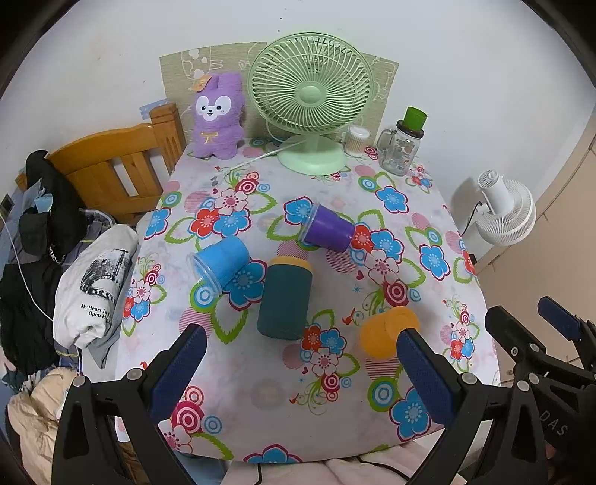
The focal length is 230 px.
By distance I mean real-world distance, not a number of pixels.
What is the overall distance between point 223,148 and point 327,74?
1.052ft

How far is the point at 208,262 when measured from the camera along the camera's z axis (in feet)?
0.99

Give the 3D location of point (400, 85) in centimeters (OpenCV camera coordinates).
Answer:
(27.1, -46.9, 44.1)

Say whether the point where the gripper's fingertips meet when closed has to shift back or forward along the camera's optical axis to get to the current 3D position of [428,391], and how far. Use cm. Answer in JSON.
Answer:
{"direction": "back", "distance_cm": 6.1}

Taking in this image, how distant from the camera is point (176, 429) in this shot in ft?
0.75

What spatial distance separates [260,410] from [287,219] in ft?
1.10

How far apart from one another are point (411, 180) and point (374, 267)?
0.33m

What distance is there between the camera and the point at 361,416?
26.8 centimetres

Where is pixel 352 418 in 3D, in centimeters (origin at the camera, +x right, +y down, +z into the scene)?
(7.6, 22.9, 26.6)

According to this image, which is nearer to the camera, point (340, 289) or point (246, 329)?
point (246, 329)

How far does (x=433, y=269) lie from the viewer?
0.41 m

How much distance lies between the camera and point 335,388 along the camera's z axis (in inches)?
11.40

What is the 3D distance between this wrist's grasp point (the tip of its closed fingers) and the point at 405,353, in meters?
0.06

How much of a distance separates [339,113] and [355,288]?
31.0 centimetres

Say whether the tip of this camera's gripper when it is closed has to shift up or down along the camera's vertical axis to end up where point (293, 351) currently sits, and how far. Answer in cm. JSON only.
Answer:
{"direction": "down", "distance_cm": 9.8}

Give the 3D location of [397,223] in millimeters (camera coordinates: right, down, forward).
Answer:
(211, -78, 459)

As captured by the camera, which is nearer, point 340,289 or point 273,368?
point 273,368

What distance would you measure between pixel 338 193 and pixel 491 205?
0.62 metres

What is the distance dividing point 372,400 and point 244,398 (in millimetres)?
186

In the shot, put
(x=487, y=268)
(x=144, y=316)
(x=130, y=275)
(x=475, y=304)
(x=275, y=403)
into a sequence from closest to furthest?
(x=275, y=403), (x=144, y=316), (x=475, y=304), (x=130, y=275), (x=487, y=268)

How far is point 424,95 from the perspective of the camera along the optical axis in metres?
0.46

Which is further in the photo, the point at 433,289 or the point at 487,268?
the point at 487,268

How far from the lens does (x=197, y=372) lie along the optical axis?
0.28 m

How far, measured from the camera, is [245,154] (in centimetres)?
53.9

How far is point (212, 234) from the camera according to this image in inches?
15.96

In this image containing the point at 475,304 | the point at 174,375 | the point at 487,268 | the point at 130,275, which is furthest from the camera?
the point at 487,268

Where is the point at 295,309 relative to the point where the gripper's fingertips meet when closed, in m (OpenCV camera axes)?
(-0.006, 0.030, 0.168)
